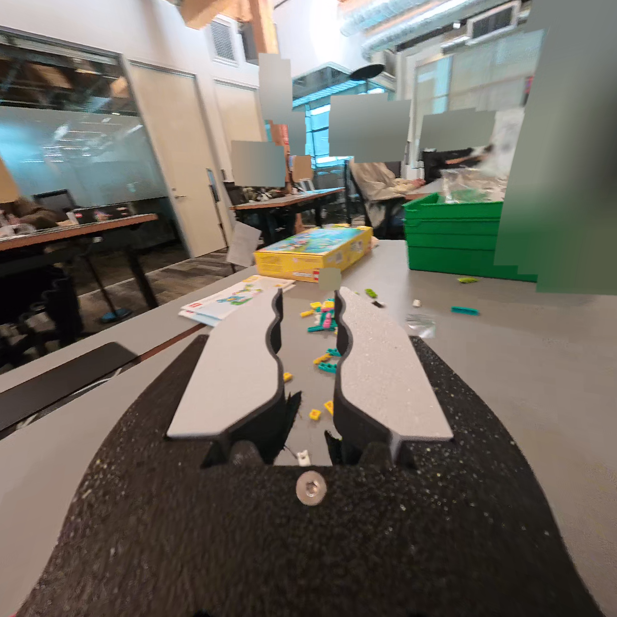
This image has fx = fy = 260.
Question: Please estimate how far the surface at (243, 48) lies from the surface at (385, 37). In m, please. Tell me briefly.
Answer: 2.31 m or so.

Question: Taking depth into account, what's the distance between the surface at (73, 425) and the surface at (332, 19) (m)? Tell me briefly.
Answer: 5.70 m or so.

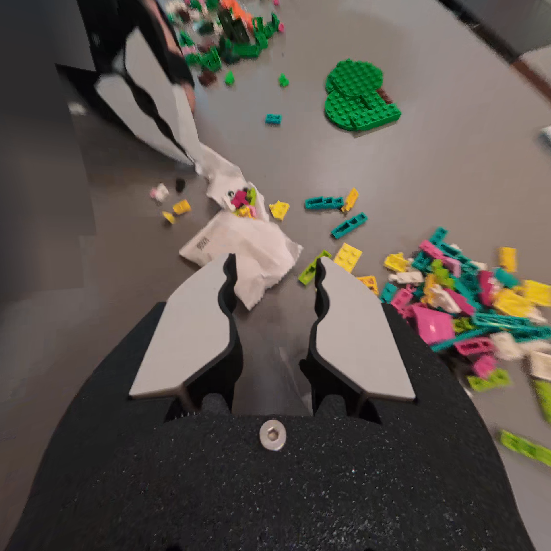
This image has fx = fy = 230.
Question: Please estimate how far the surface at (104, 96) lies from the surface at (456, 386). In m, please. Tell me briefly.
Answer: 0.30 m or so.

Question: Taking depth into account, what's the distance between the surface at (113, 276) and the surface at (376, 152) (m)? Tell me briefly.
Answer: 0.26 m or so.

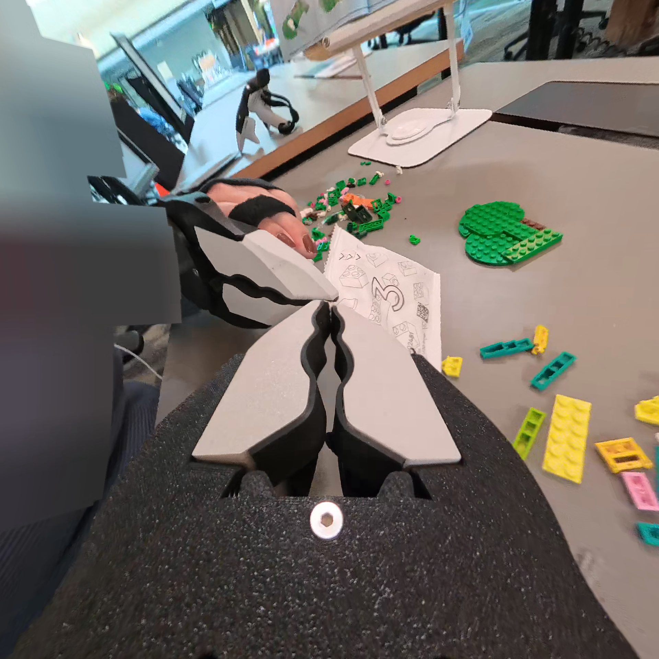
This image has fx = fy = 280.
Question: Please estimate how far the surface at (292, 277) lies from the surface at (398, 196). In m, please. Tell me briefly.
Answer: 0.33 m or so.

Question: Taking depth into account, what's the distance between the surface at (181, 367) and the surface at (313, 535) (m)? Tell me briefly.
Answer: 0.35 m or so.

